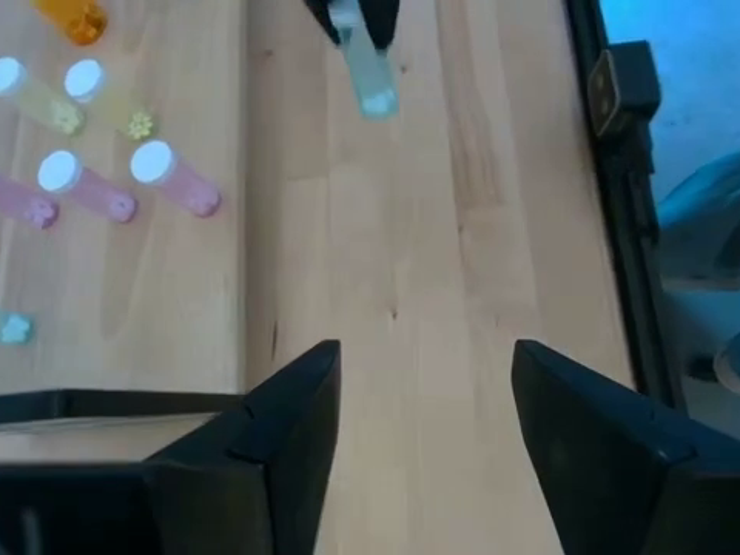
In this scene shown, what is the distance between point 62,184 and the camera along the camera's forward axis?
304mm

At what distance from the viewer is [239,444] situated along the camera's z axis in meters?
0.062

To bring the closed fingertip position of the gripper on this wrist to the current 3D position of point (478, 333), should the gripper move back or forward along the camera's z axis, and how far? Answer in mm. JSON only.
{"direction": "forward", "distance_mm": 221}

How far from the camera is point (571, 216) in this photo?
0.340m

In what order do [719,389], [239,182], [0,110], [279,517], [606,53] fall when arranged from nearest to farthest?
[279,517]
[606,53]
[239,182]
[0,110]
[719,389]

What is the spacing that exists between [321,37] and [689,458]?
0.437 meters

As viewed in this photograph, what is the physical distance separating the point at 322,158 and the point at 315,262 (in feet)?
0.282

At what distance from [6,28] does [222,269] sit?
1.356 feet

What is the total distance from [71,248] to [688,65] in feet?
4.574

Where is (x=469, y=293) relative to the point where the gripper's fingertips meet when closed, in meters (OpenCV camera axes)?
(0.055, -0.009, 0.229)

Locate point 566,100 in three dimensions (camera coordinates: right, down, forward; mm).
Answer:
(145, -130, 364)

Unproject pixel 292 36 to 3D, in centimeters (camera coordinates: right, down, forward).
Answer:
(-6.7, -20.8, 43.2)

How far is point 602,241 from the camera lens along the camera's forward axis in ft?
1.086

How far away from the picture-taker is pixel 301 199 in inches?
15.19

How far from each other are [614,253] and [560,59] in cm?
15.7

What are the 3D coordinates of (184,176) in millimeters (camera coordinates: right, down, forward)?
(-113, -62, 307)

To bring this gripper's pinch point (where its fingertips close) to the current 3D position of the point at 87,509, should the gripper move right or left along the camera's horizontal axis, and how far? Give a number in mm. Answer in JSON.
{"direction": "left", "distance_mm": 32}

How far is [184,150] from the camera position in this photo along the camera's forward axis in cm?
36.7

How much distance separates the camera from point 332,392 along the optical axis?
93 mm

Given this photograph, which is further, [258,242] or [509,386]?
[258,242]

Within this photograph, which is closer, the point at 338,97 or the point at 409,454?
the point at 409,454

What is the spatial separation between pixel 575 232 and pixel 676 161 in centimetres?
101.8

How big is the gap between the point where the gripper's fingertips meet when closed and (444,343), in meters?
0.228

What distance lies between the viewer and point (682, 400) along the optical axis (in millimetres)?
293

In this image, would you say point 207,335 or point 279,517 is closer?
point 279,517

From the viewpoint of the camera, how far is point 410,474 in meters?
0.315

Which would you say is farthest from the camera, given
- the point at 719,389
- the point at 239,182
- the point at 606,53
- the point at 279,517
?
the point at 719,389
